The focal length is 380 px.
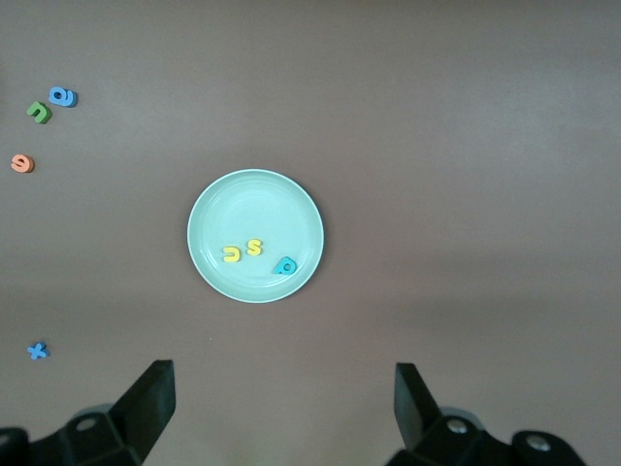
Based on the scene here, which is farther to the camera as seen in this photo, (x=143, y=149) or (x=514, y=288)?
(x=514, y=288)

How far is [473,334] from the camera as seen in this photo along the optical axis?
601 millimetres

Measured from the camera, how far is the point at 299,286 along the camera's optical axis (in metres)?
0.56

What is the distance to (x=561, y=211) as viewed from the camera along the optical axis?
568 millimetres

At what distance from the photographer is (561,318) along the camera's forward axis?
23.49 inches

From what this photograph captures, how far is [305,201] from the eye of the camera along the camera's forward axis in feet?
1.80

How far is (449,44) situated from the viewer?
52.6 centimetres

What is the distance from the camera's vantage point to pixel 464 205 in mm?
566

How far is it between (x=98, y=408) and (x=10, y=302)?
8.77 inches

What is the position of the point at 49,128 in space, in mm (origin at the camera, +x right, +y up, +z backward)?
(-388, 156, -546)

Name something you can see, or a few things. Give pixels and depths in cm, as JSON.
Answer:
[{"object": "green plate", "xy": [252, 200], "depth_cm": 55.8}]

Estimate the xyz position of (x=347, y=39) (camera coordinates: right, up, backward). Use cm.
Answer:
(4.9, 27.5, -52.5)

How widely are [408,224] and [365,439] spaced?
0.37 m

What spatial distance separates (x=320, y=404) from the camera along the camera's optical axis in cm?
62.3

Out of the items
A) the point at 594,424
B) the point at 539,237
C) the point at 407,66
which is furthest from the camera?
the point at 594,424

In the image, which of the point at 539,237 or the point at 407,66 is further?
the point at 539,237

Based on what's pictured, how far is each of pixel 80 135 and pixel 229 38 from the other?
0.858ft

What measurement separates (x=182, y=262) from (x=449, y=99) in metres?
0.47
